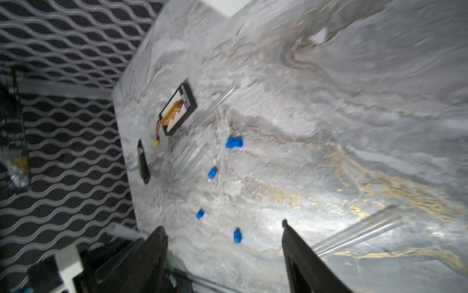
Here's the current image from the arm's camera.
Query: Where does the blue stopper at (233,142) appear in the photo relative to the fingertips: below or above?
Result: The blue stopper at (233,142) appears above the fingertips in the photo.
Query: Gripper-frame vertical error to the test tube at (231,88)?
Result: The up/down offset of the test tube at (231,88) from the tool axis, in the gripper's frame, is 3.1 cm up.
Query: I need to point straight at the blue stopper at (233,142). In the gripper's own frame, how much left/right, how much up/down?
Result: Shift 1.0 cm to the right and 6.1 cm down.
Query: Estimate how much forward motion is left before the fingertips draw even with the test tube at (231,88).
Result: That'd be 28.6 cm.
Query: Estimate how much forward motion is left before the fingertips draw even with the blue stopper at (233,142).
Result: That'd be 23.9 cm.
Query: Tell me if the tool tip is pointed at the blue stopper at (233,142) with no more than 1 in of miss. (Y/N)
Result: N.
